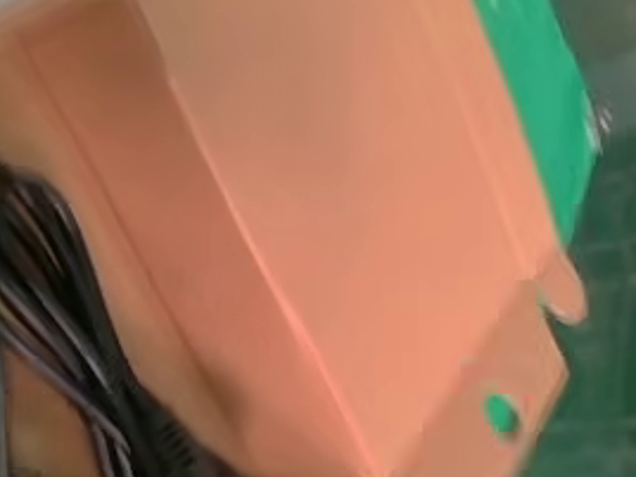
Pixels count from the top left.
Of the spot at (523, 326) and the spot at (236, 283), which is a longer way from the camera? Tell me briefly.
Answer: Probably the spot at (523, 326).
Checking: how far is the spot at (172, 442) from my camera right now? Answer in a sentence.
Answer: It's 31.7 cm away.
Find the real distance, not the image one, between the spot at (172, 442) and the spot at (55, 447). Tell me briefly.
Answer: About 4.0 cm apart.
So which is further, the spot at (15, 378) or the spot at (565, 304)? Answer in a sentence.
Answer: I think the spot at (565, 304).
The spot at (55, 447): less than 20 cm from camera?
Answer: No.
